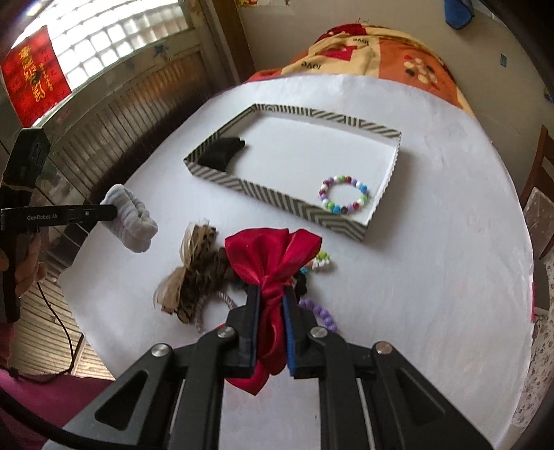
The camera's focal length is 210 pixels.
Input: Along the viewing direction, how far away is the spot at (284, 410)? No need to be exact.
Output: 16 cm
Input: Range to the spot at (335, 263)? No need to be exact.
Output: 23 cm
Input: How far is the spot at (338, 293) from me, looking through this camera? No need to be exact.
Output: 21 cm
